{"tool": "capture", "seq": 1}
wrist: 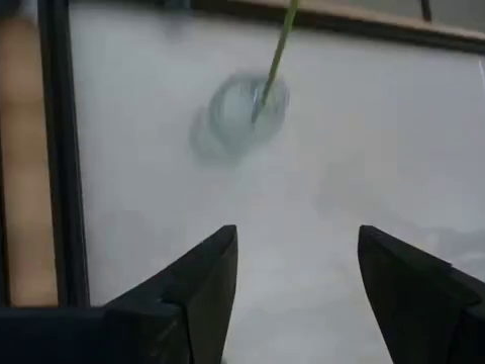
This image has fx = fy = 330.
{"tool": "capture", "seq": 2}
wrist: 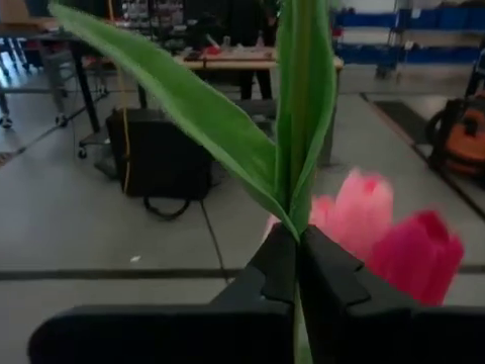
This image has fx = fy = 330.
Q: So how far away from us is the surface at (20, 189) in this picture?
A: 2.425 metres
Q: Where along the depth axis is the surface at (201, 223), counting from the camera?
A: 2.038 metres
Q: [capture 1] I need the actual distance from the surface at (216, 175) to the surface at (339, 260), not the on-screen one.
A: 0.175 metres
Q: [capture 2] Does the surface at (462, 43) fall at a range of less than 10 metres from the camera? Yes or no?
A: yes
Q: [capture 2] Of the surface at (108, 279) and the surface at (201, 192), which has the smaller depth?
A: the surface at (108, 279)
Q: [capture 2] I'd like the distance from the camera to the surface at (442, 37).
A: 4.439 metres
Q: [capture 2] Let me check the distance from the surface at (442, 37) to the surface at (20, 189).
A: 5.299 metres
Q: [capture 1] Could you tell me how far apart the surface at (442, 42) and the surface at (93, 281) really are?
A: 0.551 metres
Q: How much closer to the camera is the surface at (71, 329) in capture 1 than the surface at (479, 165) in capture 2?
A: 2.446 metres
